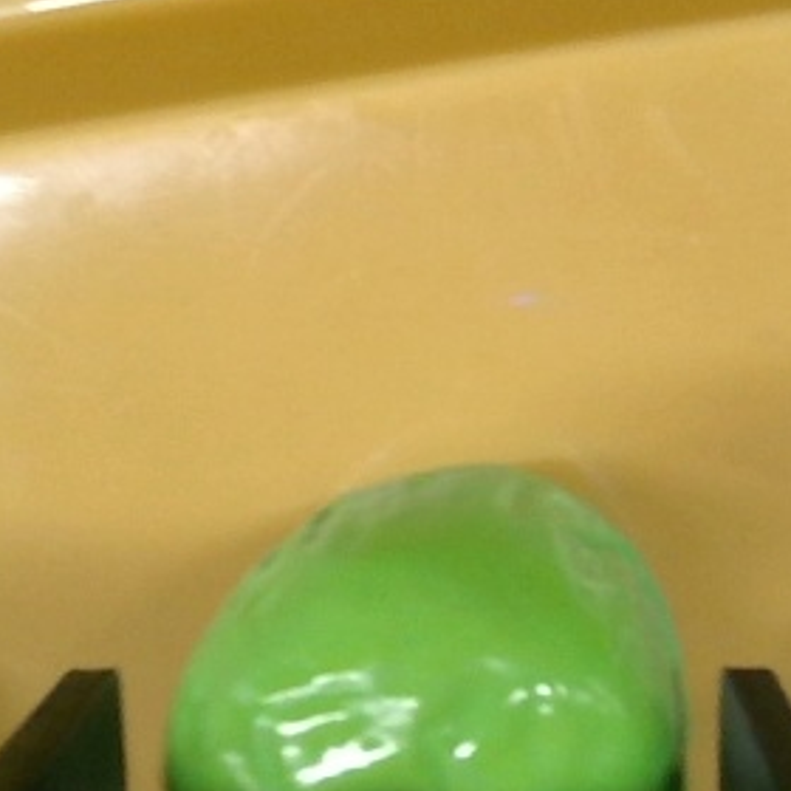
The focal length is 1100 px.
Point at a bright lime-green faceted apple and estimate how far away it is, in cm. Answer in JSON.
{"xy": [427, 758], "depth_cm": 12.3}
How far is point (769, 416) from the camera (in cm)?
18.0
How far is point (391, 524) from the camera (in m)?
0.140
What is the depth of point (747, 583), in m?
0.181
